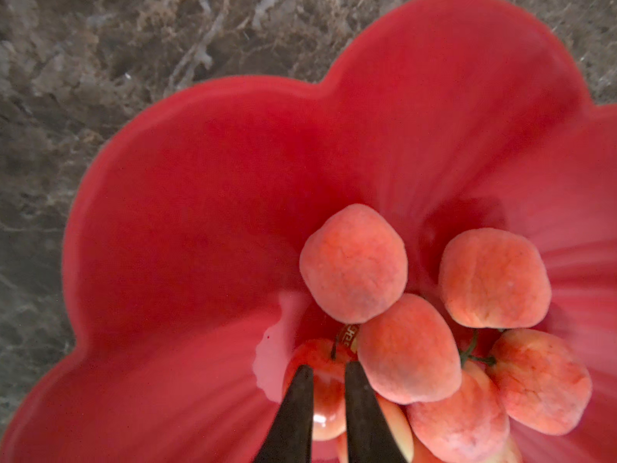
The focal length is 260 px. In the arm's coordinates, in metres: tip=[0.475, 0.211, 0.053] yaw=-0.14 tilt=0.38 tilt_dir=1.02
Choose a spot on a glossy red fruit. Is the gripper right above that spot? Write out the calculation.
Glossy red fruit: at (326, 400)
Spot straight below the gripper: (321, 343)
Gap right in the image ≈ 0.000 m
Gap up in the image ≈ -0.015 m
Image right, in the arm's axes = (cos(yaw), sin(yaw)) = (cos(-0.14), sin(-0.14)) = (0.990, -0.140)
Image up, in the arm's axes = (-sin(yaw), cos(yaw)) = (0.140, 0.990)
Move = gap right × image right + gap up × image up = 0.000 × (0.990, -0.140) + (-0.015) × (0.140, 0.990) = (-0.002, -0.015) m
Goal = tip + move = (0.475, 0.211) + (-0.002, -0.015) = (0.473, 0.196) m
Distance to move = √((-0.002)² + (-0.015)²) = 0.015 m
Lined up (within 0.02 m)? 0.015 < 0.02, so yes
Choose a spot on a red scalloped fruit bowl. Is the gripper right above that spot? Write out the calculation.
Red scalloped fruit bowl: at (199, 201)
Spot straight below the gripper: (321, 343)
Gap right in the image ≈ -0.040 m
Gap up in the image ≈ 0.060 m
Image right, in the arm's axes = (cos(yaw), sin(yaw)) = (cos(-0.14), sin(-0.14)) = (0.990, -0.140)
Image up, in the arm's axes = (-sin(yaw), cos(yaw)) = (0.140, 0.990)
Move = gap right × image right + gap up × image up = -0.040 × (0.990, -0.140) + 0.060 × (0.140, 0.990) = (-0.031, 0.065) m
Goal = tip + move = (0.475, 0.211) + (-0.031, 0.065) = (0.444, 0.276) m
Distance to move = √((-0.031)² + 0.065²) = 0.072 m
Lined up (within 0.02 m)? 0.072 ≥ 0.02, so no
